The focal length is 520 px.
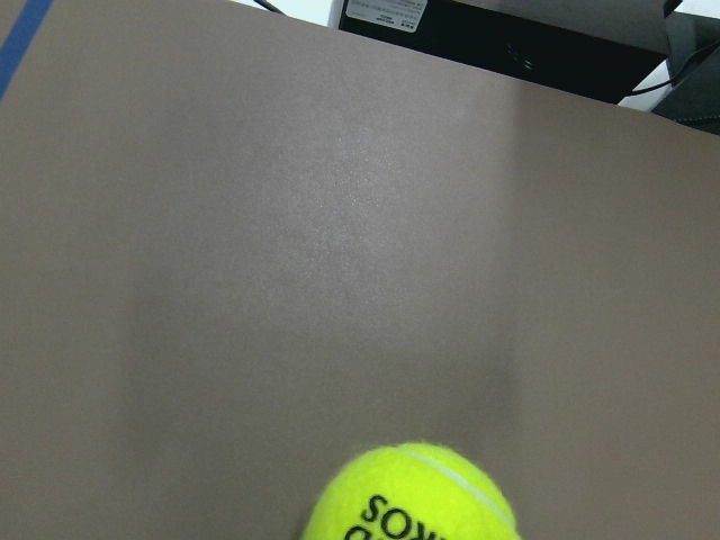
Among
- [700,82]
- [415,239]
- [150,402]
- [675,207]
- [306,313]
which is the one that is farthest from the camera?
[700,82]

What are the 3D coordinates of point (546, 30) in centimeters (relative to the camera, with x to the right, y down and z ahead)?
(12.6, -16.1, 35.1)

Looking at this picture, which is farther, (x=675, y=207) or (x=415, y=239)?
(x=675, y=207)

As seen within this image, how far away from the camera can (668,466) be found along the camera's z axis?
22.5 cm

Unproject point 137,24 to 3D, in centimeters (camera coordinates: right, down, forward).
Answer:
(-10.7, -11.7, 24.9)

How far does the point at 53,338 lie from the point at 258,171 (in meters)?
0.11

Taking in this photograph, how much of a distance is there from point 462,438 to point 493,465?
16mm

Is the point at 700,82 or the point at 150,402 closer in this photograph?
the point at 150,402

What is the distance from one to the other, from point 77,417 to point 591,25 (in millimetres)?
384

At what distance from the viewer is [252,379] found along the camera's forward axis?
20.6 cm

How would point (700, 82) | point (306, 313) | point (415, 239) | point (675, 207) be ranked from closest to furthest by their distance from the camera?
point (306, 313)
point (415, 239)
point (675, 207)
point (700, 82)

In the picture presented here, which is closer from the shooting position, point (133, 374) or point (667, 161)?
point (133, 374)

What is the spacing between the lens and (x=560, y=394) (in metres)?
0.23

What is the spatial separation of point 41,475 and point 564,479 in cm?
20.0

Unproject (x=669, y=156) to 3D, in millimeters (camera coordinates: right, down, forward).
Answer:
(172, -62, 287)

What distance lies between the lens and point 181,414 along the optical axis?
0.20 metres

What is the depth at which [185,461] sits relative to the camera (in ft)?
0.63

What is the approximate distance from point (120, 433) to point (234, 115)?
14.5cm

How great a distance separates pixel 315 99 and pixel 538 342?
0.16 metres

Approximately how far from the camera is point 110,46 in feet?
0.79

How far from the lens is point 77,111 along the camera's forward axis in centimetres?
22.8

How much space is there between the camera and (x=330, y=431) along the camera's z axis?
20.5cm

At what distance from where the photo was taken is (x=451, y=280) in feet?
0.78
